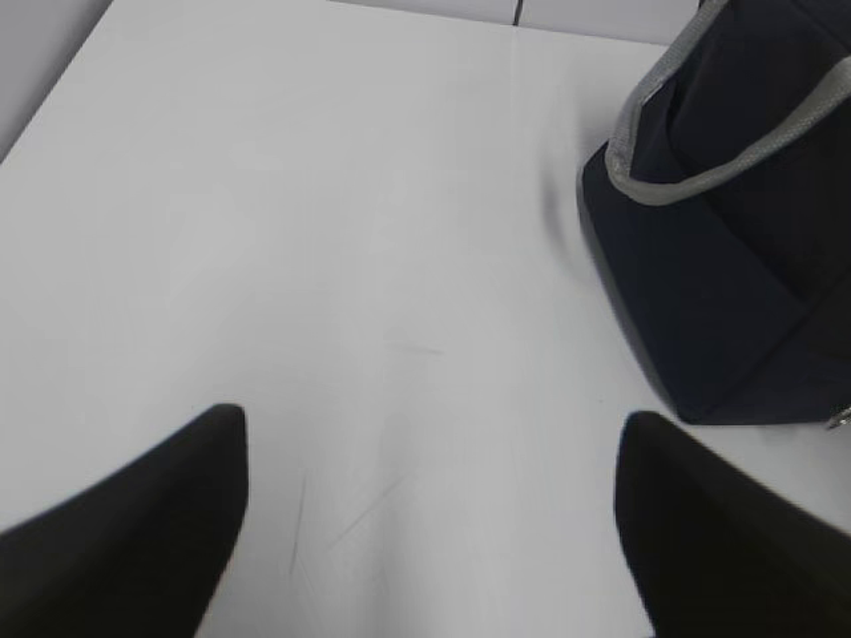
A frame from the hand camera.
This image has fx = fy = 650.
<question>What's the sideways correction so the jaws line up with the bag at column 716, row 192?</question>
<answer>Right: 158 mm.</answer>
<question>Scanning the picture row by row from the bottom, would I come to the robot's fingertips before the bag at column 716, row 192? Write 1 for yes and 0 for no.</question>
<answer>1.</answer>
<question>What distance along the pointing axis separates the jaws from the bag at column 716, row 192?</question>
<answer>263 mm.</answer>
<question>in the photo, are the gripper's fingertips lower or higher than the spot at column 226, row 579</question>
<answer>Higher.</answer>
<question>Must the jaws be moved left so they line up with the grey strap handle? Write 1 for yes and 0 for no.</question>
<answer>0</answer>
